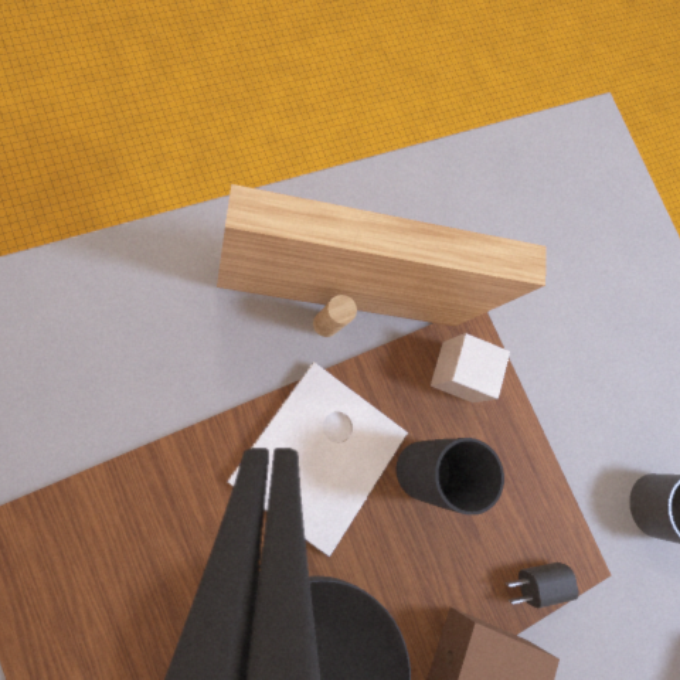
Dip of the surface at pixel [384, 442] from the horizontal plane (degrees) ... 0 degrees
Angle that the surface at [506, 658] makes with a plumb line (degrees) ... 90 degrees
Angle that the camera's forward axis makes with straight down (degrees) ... 19 degrees
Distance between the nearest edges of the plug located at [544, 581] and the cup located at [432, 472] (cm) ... 8.1 cm
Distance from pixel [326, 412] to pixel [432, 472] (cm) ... 9.7 cm
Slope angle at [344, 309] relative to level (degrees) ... 0 degrees
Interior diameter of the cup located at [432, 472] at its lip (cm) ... 4.7 cm
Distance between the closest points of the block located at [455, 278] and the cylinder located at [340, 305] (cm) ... 0.4 cm
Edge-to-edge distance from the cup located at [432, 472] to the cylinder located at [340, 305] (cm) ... 10.8 cm
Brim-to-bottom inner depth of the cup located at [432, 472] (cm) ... 7.5 cm
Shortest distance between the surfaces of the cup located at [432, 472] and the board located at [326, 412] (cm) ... 0.6 cm
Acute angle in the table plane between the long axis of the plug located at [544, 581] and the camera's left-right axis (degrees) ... 8 degrees
